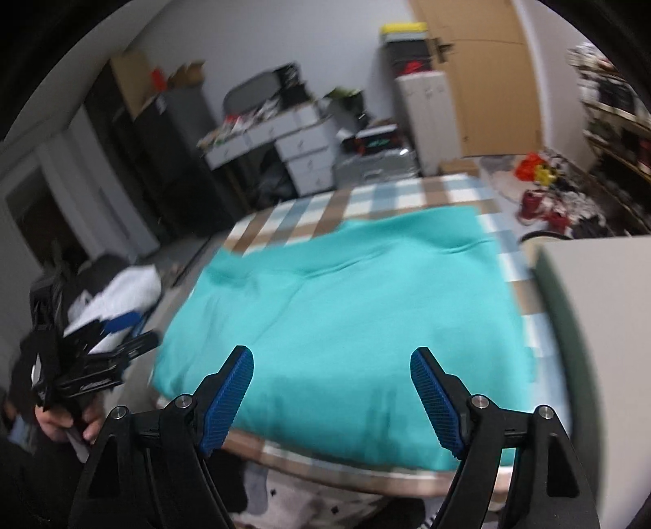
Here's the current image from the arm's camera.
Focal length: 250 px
How far does the camera sit from the spot at pixel (x=394, y=168)?
4.3 feet.

Need depth of the spot at pixel (x=170, y=235) from the camera.
About 8.2 feet from the camera.

what is distance of the spot at pixel (x=369, y=487) to the camera
It's about 0.6 feet away.

Between the spot at pixel (x=496, y=96) and the spot at pixel (x=203, y=396), how far is it?
Best guess: 7.7 feet.

How much distance separates the camera from the spot at pixel (x=134, y=203)?
The depth is 7.3 feet.

In the actual world, the spot at pixel (x=140, y=308) is how far from the spot at pixel (x=134, y=203)?
Around 9.4 feet.

How far back from the lens is the spot at pixel (x=140, y=308)?
About 1.4 feet from the camera.

